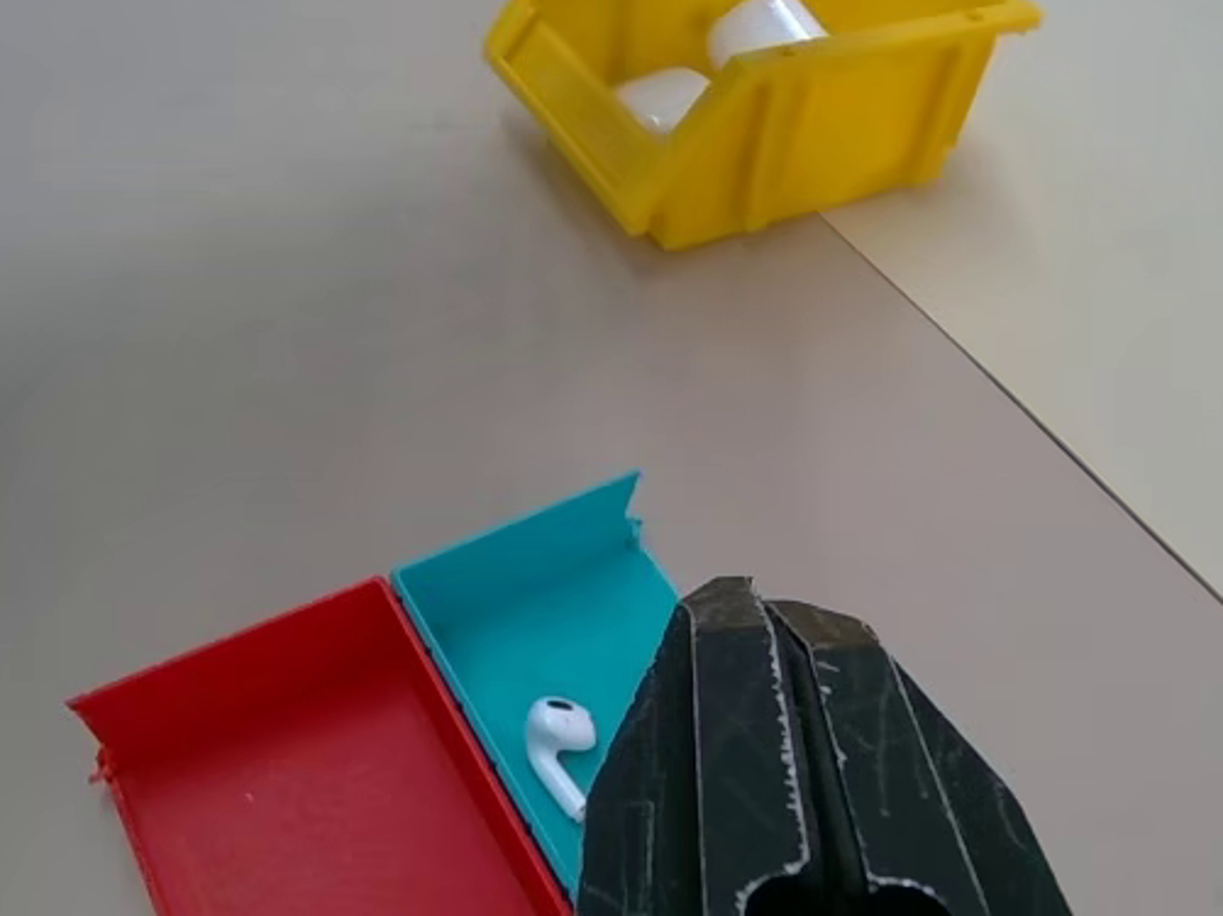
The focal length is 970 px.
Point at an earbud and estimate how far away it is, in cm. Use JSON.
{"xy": [560, 724], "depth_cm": 23.5}
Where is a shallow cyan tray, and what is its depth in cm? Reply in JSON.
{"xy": [342, 868], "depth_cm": 21.6}
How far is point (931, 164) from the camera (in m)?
0.390
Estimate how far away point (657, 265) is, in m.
0.350
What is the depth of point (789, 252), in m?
0.366
